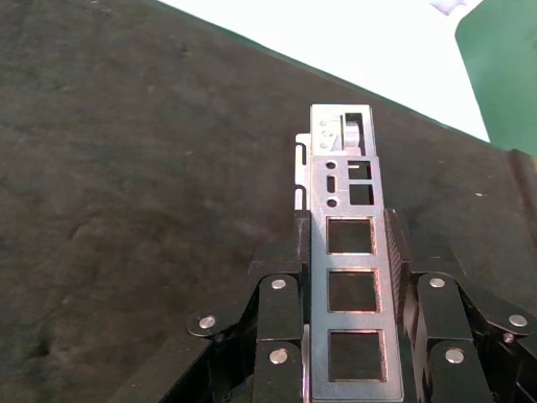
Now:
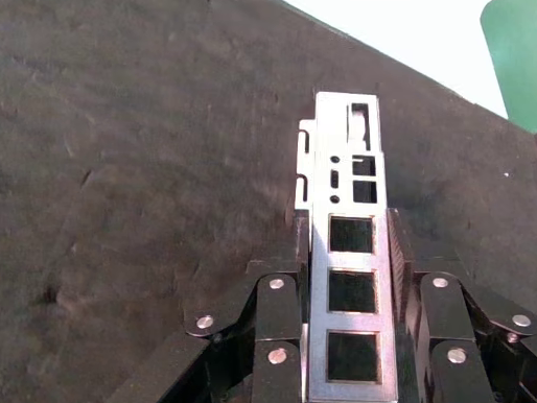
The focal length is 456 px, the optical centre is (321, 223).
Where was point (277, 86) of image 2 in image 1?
[253, 128]
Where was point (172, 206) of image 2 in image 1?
[157, 253]
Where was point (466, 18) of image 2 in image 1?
[441, 33]
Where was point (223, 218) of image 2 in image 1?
[205, 261]
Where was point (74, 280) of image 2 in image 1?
[66, 331]
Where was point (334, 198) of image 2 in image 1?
moved
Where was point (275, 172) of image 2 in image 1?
[255, 211]
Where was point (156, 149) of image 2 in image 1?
[139, 200]
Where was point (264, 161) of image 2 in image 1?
[243, 202]
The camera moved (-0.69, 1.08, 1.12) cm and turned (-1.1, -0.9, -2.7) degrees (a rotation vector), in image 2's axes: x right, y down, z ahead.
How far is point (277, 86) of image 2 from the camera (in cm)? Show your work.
Match in image 1: (253, 128)
Lens distortion: small
With the camera's turn undone = (253, 128) rotated by (1.1, 0.9, 2.7) degrees = (265, 116)
Shift in y = 116 - 86 = 30 px
Pixels from centre = 116 - 223 = -107 px
Depth = (focal length * move down - pixels from centre * move ahead) / shift = (456 * 1.08 - (-107) * 1.12) / 30 = (492.48 - (-119.84)) / 30 = 612.32 / 30 = 20.4 cm
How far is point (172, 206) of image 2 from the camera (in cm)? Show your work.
Match in image 1: (157, 253)
Lens distortion: small
With the camera's turn undone = (157, 253) rotated by (1.1, 0.9, 2.7) degrees = (164, 237)
Shift in y = 237 - 206 = 31 px
Pixels from centre = 237 - 223 = 14 px
Depth = (focal length * move down - pixels from centre * move ahead) / shift = (456 * 1.08 - 14 * 1.12) / 31 = (492.48 - 15.68) / 31 = 476.8 / 31 = 15.4 cm
